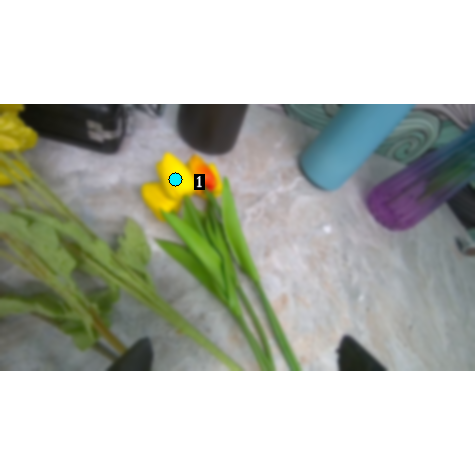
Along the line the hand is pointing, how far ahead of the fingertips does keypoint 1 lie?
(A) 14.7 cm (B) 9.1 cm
A

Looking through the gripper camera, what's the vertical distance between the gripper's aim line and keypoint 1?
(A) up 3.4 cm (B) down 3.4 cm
A

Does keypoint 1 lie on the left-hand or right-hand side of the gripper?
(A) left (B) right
A

